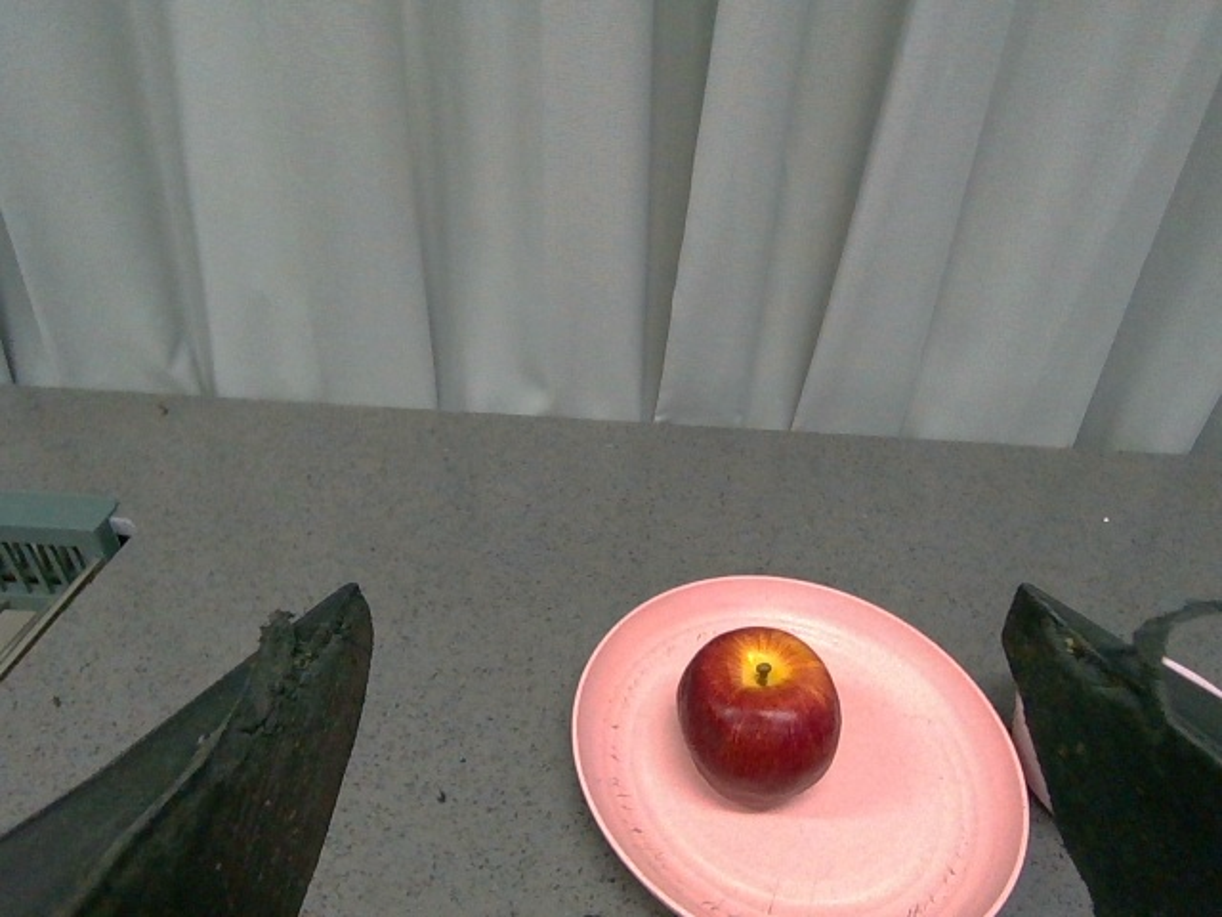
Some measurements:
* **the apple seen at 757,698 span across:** 74 millimeters.
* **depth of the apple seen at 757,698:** 348 millimeters.
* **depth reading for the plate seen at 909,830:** 371 millimeters.
